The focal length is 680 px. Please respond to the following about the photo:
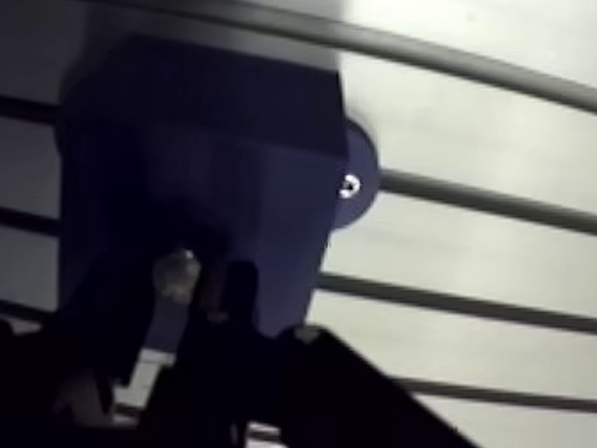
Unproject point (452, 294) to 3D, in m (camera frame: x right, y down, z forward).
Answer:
(0.064, 0.030, 0.278)

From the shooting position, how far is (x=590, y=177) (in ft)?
0.813

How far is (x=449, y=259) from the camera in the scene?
268 millimetres

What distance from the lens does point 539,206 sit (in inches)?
10.34

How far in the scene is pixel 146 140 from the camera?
16.8cm

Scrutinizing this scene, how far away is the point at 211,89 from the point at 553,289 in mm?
172

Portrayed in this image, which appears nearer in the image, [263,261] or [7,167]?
[263,261]

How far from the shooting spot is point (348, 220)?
0.249m

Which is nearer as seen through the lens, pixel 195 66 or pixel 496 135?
pixel 195 66

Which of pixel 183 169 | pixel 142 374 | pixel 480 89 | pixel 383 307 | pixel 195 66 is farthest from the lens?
pixel 142 374

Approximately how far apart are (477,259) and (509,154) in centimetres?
4.7

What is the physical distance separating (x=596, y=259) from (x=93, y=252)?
0.663 feet

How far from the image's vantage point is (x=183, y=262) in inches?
6.90

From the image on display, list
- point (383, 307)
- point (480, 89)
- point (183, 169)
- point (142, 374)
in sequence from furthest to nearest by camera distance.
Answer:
point (142, 374)
point (383, 307)
point (480, 89)
point (183, 169)

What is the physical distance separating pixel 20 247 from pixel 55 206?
0.029m

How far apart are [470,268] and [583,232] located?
5.0 cm

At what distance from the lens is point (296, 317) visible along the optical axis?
19.3cm

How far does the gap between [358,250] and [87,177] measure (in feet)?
0.411

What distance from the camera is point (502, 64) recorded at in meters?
0.233

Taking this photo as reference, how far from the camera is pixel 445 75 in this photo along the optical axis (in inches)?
9.03

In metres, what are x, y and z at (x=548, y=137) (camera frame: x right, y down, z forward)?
(0.093, -0.032, 0.240)

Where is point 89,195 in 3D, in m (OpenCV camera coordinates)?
(-0.056, -0.007, 0.175)

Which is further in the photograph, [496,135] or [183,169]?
[496,135]
